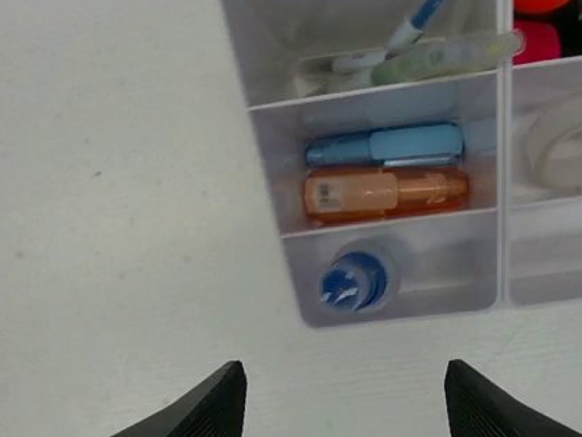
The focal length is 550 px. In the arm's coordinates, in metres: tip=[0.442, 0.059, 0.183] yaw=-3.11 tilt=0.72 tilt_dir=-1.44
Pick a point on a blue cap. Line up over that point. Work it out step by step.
Blue cap: at (354, 285)
Spot straight below the gripper: (364, 303)
Gap right in the image: about -0.004 m
Gap up in the image: about 0.007 m
Image right, in the arm's axes = (cos(yaw), sin(yaw)) = (cos(-3.11), sin(-3.11)) = (-1.000, -0.032)
Image up, in the arm's axes = (-sin(yaw), cos(yaw)) = (0.032, -1.000)
Move = gap right * image right + gap up * image up = -0.004 * (-1.000, -0.032) + 0.007 * (0.032, -1.000) = (0.004, -0.007) m
New position = tip + move = (0.442, 0.059) + (0.004, -0.007) = (0.446, 0.052) m
Length of the move = sqrt(0.004^2 + (-0.007)^2) = 0.008 m
Lined up before the move (within 0.02 m)? 0.008 < 0.02, so yes
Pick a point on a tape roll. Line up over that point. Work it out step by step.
Tape roll: at (579, 142)
Spot straight below the gripper: (364, 303)
Gap right in the image: about 0.103 m
Gap up in the image: about 0.070 m
Image right, in the arm's axes = (cos(yaw), sin(yaw)) = (cos(-3.11), sin(-3.11)) = (-1.000, -0.032)
Image up, in the arm's axes = (-sin(yaw), cos(yaw)) = (0.032, -1.000)
Move = gap right * image right + gap up * image up = 0.103 * (-1.000, -0.032) + 0.070 * (0.032, -1.000) = (-0.101, -0.073) m
New position = tip + move = (0.442, 0.059) + (-0.101, -0.073) = (0.341, -0.014) m
Length of the move = sqrt((-0.101)^2 + (-0.073)^2) = 0.125 m
Lined up before the move (within 0.02 m)? 0.125 >= 0.02, so no
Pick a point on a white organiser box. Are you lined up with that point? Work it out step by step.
White organiser box: at (529, 247)
Spot straight below the gripper: (364, 303)
Gap right in the image: about 0.088 m
Gap up in the image: about 0.015 m
Image right, in the arm's axes = (cos(yaw), sin(yaw)) = (cos(-3.11), sin(-3.11)) = (-1.000, -0.032)
Image up, in the arm's axes = (-sin(yaw), cos(yaw)) = (0.032, -1.000)
Move = gap right * image right + gap up * image up = 0.088 * (-1.000, -0.032) + 0.015 * (0.032, -1.000) = (-0.088, -0.018) m
New position = tip + move = (0.442, 0.059) + (-0.088, -0.018) = (0.354, 0.041) m
Length of the move = sqrt((-0.088)^2 + (-0.018)^2) = 0.090 m
Lined up (within 0.02 m)? 0.090 >= 0.02, so no
